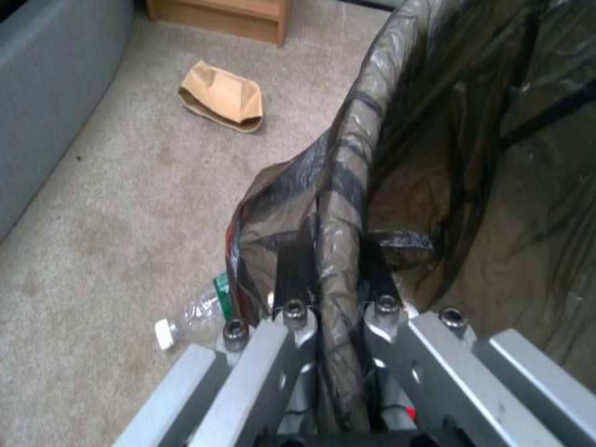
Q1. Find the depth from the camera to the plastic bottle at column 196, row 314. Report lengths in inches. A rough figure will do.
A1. Roughly 18 in.

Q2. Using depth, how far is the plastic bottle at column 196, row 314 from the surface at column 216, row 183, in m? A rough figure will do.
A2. Looks like 0.25 m.

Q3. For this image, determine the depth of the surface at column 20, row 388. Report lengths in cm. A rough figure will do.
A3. The camera is 42 cm from the surface at column 20, row 388.

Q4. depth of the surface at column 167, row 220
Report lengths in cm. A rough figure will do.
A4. I'd estimate 58 cm.

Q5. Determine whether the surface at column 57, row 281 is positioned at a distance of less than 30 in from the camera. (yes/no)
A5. yes

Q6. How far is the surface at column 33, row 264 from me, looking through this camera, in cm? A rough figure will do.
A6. I'd say 50 cm.

